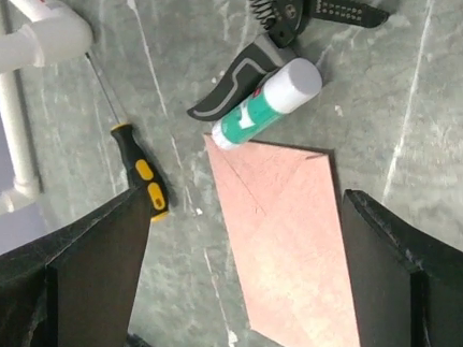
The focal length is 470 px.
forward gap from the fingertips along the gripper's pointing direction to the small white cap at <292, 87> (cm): 7
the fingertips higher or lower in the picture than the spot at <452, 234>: higher
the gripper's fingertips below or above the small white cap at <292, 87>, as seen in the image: below
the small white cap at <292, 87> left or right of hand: right
